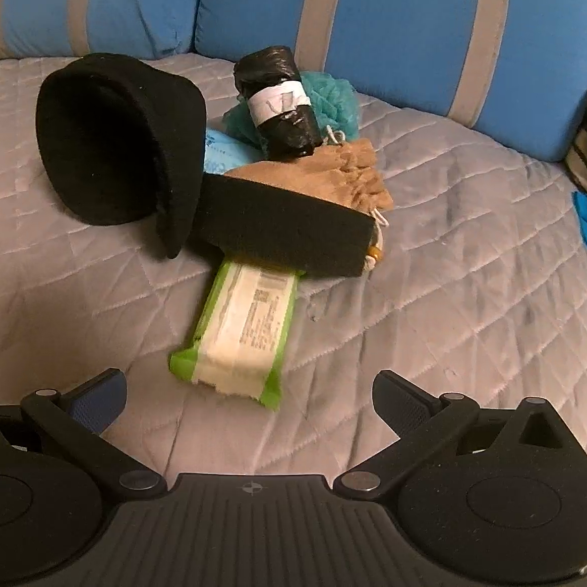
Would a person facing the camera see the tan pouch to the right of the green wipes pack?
No

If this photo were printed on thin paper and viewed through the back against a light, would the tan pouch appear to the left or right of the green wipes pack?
Left

